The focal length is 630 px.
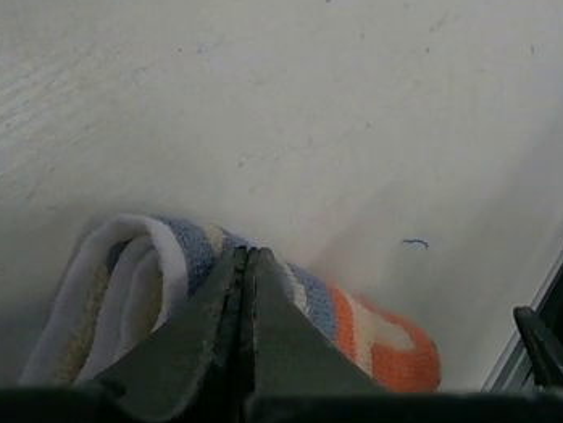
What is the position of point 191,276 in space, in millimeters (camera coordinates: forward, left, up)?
(135, 19, -14)

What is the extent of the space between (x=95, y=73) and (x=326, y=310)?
8.8cm

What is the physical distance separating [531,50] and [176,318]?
11.03 inches

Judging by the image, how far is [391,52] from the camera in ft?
0.713

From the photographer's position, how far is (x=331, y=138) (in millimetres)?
201

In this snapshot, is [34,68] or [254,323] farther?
[34,68]

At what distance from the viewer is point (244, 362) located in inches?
3.37

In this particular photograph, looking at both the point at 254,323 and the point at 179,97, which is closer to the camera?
the point at 254,323

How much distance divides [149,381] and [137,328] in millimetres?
66

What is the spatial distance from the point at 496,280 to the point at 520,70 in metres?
0.113

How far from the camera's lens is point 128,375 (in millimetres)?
80

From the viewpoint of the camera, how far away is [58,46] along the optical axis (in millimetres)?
124

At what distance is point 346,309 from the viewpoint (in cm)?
18.4

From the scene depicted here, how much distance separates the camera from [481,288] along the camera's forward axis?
1.076 ft

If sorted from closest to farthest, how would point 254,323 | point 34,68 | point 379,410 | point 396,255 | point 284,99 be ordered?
point 379,410 < point 254,323 < point 34,68 < point 284,99 < point 396,255

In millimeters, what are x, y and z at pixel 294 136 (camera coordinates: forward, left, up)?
(187, -4, 23)

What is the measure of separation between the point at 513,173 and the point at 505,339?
0.105 metres

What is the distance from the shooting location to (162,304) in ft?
0.437

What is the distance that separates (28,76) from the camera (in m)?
0.121

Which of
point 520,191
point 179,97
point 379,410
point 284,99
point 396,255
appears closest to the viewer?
point 379,410

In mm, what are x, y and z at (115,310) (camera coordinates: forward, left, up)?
(141, 37, -22)

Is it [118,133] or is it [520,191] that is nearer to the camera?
[118,133]

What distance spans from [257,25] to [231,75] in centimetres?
1.6
